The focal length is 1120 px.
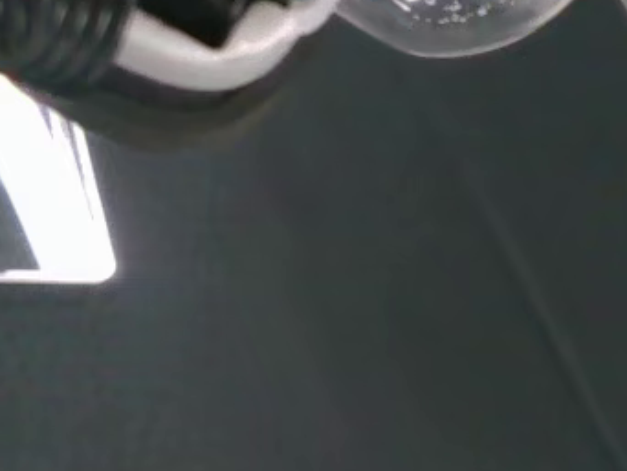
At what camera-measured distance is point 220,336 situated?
0.434 m

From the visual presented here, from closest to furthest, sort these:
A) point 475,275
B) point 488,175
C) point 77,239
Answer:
1. point 77,239
2. point 475,275
3. point 488,175

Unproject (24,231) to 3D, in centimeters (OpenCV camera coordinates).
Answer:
(-10.0, -0.1, 39.6)

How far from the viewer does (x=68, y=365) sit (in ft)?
1.259

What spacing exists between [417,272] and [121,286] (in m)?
0.168

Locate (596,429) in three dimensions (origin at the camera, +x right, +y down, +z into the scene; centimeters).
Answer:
(14.5, 10.0, 56.7)

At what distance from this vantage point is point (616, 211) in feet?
2.279

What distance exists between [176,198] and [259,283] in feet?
0.158

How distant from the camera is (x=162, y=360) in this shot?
410 mm

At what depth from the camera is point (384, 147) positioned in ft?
1.852

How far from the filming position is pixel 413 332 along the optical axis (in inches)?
20.08

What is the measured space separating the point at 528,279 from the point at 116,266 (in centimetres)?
25.9

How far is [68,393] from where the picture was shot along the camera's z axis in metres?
0.378

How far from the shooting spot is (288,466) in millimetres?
424

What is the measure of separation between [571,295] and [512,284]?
0.051 metres

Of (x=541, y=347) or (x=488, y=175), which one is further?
(x=488, y=175)

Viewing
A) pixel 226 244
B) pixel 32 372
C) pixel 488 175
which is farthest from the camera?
pixel 488 175

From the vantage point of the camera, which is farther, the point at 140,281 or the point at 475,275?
the point at 475,275

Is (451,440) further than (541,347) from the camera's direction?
No

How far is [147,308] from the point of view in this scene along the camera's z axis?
0.417m

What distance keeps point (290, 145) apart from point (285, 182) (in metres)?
0.023

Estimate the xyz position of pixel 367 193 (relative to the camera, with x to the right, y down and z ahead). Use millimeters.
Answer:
(26, -20, 538)
